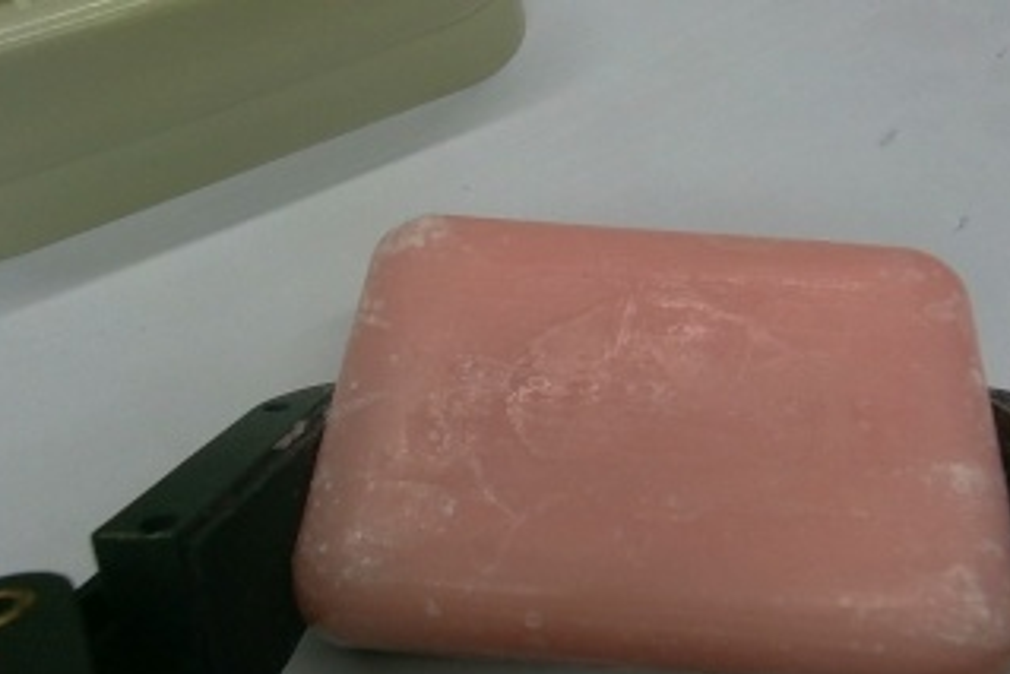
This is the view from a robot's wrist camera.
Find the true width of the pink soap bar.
It's about 4.7 cm across.
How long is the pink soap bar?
Somewhere around 7.0 cm.
